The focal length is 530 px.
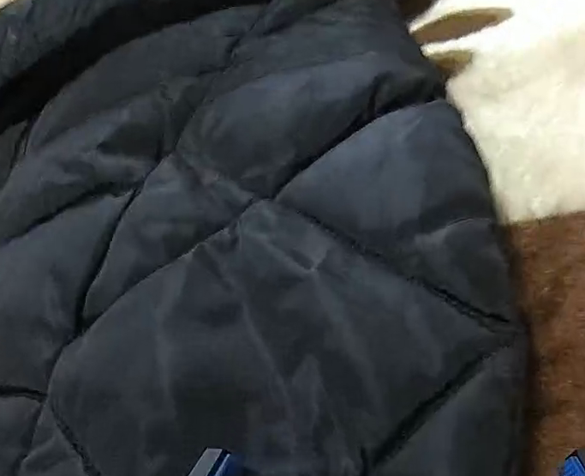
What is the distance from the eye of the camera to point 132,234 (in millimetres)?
178

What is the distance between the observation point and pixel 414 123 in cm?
16.7

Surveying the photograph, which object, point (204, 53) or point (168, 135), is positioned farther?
point (204, 53)

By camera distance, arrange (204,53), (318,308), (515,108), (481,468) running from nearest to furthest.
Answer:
(481,468)
(318,308)
(515,108)
(204,53)

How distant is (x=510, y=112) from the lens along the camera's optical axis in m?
0.187

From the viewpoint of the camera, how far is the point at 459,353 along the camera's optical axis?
4.47 inches

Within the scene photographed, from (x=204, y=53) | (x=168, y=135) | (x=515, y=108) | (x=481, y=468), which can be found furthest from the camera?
(x=204, y=53)

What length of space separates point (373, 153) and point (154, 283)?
7.8 centimetres

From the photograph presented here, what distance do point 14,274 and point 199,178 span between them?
0.089m

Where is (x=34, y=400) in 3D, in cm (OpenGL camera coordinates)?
(-8.5, -4.7, -14.9)

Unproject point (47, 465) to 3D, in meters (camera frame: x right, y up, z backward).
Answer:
(-0.074, -0.061, -0.131)

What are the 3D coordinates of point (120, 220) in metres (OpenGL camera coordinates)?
(-0.063, 0.008, -0.187)

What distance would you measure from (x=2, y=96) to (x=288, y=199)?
0.922ft

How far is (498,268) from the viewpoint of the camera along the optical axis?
0.125m

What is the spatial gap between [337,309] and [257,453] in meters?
0.041

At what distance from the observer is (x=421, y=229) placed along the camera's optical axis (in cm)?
13.8

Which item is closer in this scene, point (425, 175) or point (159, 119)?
point (425, 175)

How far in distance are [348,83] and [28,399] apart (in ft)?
0.508

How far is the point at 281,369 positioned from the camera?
0.407ft

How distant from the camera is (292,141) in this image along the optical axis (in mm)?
182

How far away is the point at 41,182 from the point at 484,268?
203 millimetres

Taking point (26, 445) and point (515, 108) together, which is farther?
point (515, 108)

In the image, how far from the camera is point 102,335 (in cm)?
15.2
